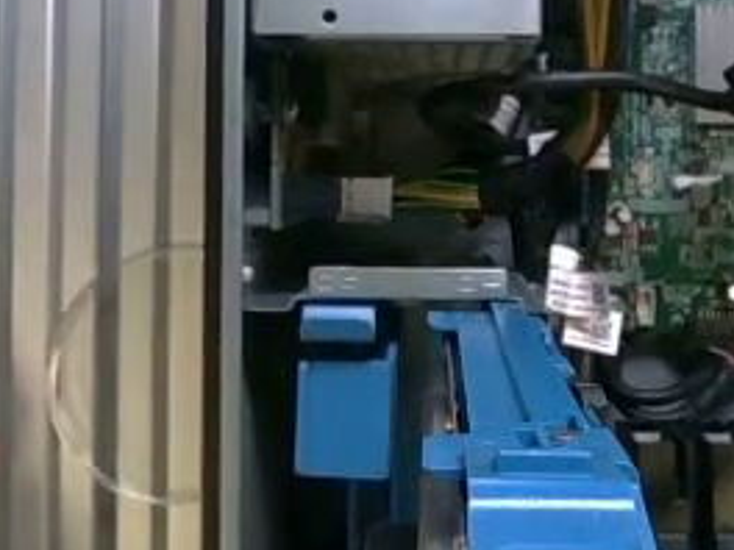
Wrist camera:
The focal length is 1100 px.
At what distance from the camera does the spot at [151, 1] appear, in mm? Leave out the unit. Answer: 408
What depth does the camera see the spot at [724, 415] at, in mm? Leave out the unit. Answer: 391
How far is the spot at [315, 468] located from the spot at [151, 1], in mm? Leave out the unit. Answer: 225
